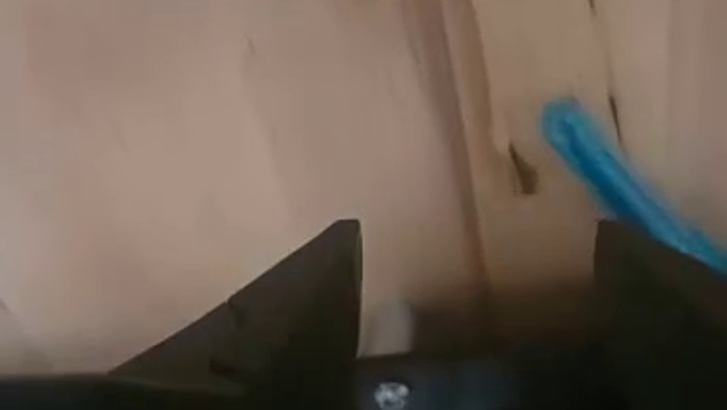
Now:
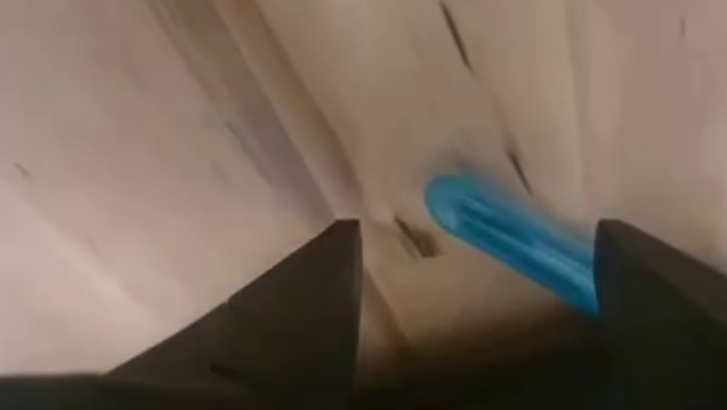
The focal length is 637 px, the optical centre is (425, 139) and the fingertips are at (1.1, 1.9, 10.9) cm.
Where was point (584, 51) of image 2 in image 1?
[679, 11]
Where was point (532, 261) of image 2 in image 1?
[617, 198]
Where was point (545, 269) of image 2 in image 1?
[632, 212]
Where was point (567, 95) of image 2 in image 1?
[662, 48]
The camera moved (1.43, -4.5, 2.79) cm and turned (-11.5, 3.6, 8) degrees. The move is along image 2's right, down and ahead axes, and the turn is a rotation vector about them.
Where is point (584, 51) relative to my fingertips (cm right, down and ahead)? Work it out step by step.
Same point in image 1: (679, 11)
Lens distortion: small
With the camera's turn undone = (679, 11) rotated by (11.5, -3.6, -8) degrees = (619, -159)
Shift in y = -159 - 51 = -210 px
Pixels from centre = -159 - 139 = -298 px
Depth = (focal length * move down - pixels from centre * move ahead) / shift = (637 * (-4.5) - (-298) * 2.79) / (-210) = (-2866.5 - (-831.42)) / (-210) = -2035.08 / (-210) = 9.7 cm
Right of the camera = (x - centre x) * depth / focal length = (584 - 425) * 9.7 / 637 = 2.4 cm
Down from the camera = (y - centre y) * depth / focal length = (51 - 139) * 9.7 / 637 = -1.3 cm
Offset = (right, down, depth) - fingertips = (2.4, -1.3, 9.7) - (1.1, 1.9, 10.9) = (1.3, -3.2, -1.2) cm
Between the fingers? no
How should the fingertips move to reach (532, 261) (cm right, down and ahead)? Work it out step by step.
Same point in image 1: (617, 198)
Lens distortion: small
With the camera's turn undone = (617, 198) rotated by (11.5, -3.6, -8) degrees = (572, 46)
Shift in y = 46 - 261 = -215 px
Pixels from centre = 46 - 139 = -93 px
Depth = (focal length * move down - pixels from centre * move ahead) / shift = (637 * (-4.5) - (-93) * 2.79) / (-215) = (-2866.5 - (-259.47)) / (-215) = -2607.03 / (-215) = 12.1 cm
Right of the camera = (x - centre x) * depth / focal length = (532 - 425) * 12.1 / 637 = 2.0 cm
Down from the camera = (y - centre y) * depth / focal length = (261 - 139) * 12.1 / 637 = 2.3 cm
Offset = (right, down, depth) - fingertips = (2.0, 2.3, 12.1) - (1.1, 1.9, 10.9) = (0.9, 0.4, 1.2) cm
Between the fingers? maybe
